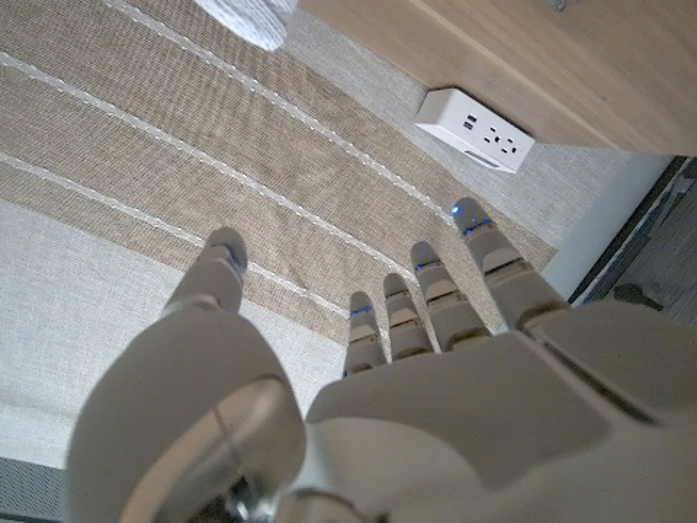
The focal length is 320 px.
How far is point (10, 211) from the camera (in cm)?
42.6
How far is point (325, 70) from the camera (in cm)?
41.4
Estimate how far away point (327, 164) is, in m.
0.451
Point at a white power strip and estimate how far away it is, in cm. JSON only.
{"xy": [474, 130], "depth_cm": 40.2}
